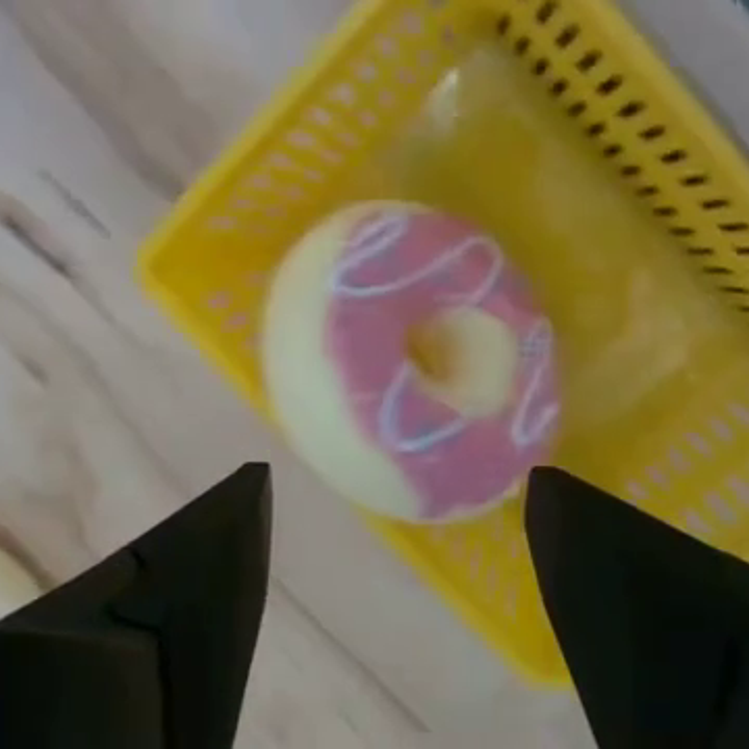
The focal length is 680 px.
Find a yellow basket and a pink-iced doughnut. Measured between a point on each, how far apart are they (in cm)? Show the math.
Yellow basket: pixel (712, 356), depth ≈ 19.5 cm
Pink-iced doughnut: pixel (415, 383), depth ≈ 15.1 cm
Difference in the image plane ≈ 9.2 cm
Depth difference = 19.5 - 15.1 = 4.4 cm
Total distance = √(difference in the image plane² + depth difference²) = √(9.2² + 4.4²) = 10.2 cm
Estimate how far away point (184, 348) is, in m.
0.23
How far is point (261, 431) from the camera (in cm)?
23.0
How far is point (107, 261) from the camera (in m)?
0.22
